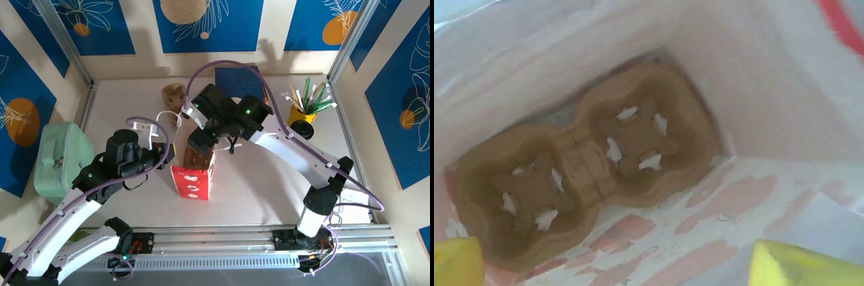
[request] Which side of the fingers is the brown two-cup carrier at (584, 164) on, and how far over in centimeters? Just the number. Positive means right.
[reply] -2.6
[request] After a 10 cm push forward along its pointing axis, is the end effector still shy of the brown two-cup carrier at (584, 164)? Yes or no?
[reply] yes
